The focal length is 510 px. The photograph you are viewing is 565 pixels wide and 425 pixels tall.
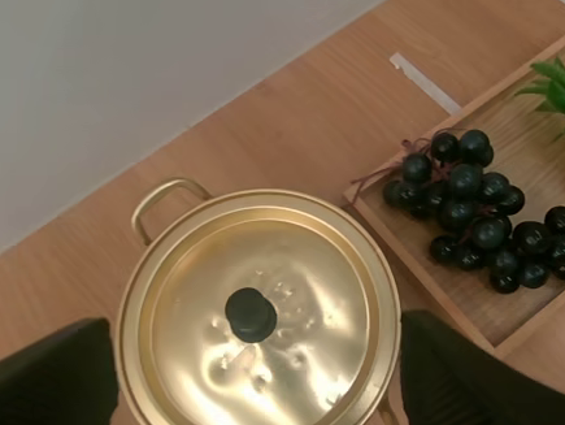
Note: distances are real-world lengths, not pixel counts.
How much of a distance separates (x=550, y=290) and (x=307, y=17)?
0.30m

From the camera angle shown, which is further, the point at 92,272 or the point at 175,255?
the point at 92,272

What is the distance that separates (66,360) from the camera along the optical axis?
101 millimetres

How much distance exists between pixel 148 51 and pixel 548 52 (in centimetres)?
32.0

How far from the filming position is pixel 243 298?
279 millimetres

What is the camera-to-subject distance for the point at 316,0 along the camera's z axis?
1.440 ft

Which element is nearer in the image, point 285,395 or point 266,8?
point 285,395

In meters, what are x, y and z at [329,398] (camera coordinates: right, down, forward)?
(0.026, 0.104, 0.279)

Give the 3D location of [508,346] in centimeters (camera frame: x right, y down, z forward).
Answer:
(14.7, 8.7, 31.8)

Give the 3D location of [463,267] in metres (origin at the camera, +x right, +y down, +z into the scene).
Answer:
(0.123, 0.037, 0.336)

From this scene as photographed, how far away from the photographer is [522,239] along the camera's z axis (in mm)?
313

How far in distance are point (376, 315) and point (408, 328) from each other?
18.6cm

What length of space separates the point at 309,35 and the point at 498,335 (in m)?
0.30

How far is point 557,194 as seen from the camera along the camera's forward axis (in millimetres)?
370

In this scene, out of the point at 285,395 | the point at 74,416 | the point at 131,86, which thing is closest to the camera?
the point at 74,416

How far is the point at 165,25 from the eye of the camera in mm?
370

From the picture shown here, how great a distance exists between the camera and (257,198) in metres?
0.33

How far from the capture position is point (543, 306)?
337 mm

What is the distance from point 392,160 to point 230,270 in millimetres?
156

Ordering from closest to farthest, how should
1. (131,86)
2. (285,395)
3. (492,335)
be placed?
(285,395) → (492,335) → (131,86)

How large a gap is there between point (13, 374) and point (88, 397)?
2.7 centimetres

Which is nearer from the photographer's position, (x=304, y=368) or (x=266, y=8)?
(x=304, y=368)

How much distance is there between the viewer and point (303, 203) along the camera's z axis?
0.33m
